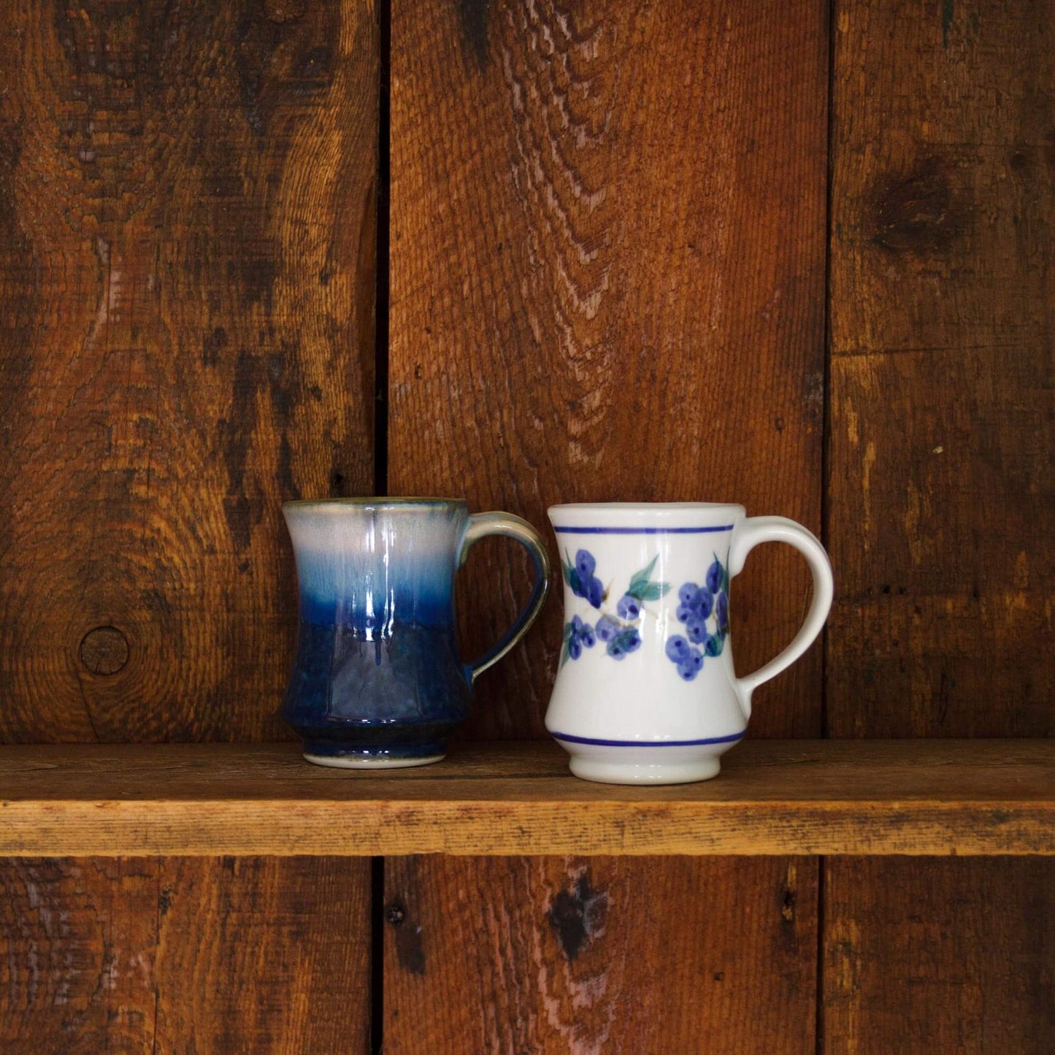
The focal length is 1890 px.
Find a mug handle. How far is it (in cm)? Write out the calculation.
Pixel: (818, 606)
Opposite edges: (748, 718), (784, 517)
Apparent size = sqrt((784 - 748)^2 + (718 - 517)^2) = 204 px
Actual size ≈ 9.2 cm
Distance = focal length * actual size / apparent size = 1890 * 9.2 / 204 = 85.2 cm
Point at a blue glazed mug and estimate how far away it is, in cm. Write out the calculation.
Pixel: (388, 625)
Opposite edges: (353, 766), (419, 498)
Apparent size = sqrt((419 - 353)^2 + (766 - 498)^2) = 276 px
Actual size ≈ 12.4 cm
Distance = focal length * actual size / apparent size = 1890 * 12.4 / 276 = 84.9 cm
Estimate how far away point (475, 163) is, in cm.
94.6
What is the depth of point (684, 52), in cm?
94.9
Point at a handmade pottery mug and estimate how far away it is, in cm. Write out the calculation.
Pixel: (661, 635)
Opposite edges: (618, 783), (699, 502)
Apparent size = sqrt((699 - 618)^2 + (783 - 502)^2) = 292 px
Actual size ≈ 12.9 cm
Distance = focal length * actual size / apparent size = 1890 * 12.9 / 292 = 83.5 cm
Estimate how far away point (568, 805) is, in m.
0.788
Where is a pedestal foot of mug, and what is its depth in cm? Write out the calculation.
Pixel: (644, 772)
Opposite edges: (569, 767), (718, 772)
Apparent size = sqrt((718 - 569)^2 + (772 - 767)^2) = 149 px
Actual size ≈ 6.5 cm
Distance = focal length * actual size / apparent size = 1890 * 6.5 / 149 = 82.4 cm
